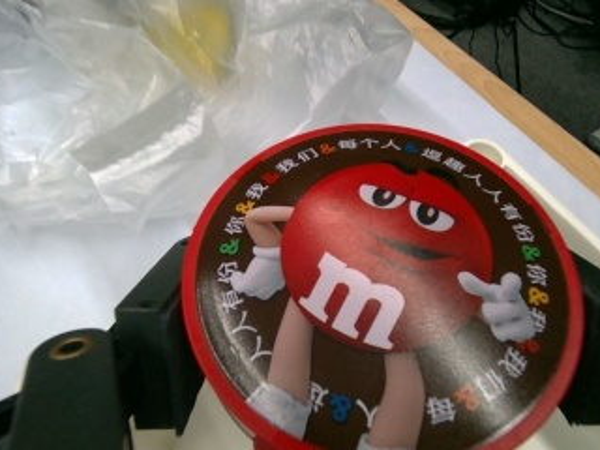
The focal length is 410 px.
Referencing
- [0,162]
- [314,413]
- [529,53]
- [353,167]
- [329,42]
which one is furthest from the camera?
[529,53]

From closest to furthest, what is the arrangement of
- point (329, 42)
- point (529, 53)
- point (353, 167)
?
1. point (353, 167)
2. point (329, 42)
3. point (529, 53)

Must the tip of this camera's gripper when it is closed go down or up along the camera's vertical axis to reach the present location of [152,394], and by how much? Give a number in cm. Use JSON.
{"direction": "down", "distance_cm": 2.0}

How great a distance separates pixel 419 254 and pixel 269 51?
0.617 feet

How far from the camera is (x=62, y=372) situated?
0.06m

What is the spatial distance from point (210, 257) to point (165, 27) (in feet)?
0.66

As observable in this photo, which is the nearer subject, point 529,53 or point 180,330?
point 180,330

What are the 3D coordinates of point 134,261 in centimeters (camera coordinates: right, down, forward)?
(-9.2, 2.0, 23.3)

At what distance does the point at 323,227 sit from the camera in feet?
0.20

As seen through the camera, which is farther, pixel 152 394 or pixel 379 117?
pixel 379 117

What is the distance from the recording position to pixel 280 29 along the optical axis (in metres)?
0.22

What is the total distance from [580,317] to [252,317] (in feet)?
0.15

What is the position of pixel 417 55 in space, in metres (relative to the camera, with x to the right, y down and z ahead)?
(0.098, -0.141, 0.332)

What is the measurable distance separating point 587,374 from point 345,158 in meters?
0.05

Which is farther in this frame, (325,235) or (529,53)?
(529,53)

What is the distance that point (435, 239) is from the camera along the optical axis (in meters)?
0.06

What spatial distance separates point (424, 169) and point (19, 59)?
325 mm

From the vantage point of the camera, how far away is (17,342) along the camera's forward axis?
0.21 meters

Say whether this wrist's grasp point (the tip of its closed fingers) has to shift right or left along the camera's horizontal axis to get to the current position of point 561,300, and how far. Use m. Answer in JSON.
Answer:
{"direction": "right", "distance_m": 0.022}

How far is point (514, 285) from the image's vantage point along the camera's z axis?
0.06 metres

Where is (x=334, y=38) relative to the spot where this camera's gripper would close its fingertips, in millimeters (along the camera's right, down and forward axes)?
(3, -102, 97)

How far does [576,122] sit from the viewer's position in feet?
3.94

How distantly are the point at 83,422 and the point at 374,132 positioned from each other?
6.1cm

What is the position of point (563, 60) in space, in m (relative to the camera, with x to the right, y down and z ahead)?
(0.915, -0.570, 1.352)

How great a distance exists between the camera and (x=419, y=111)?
29.7cm

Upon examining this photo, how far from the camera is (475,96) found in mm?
307

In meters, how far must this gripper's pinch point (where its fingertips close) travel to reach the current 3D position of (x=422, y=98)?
0.23
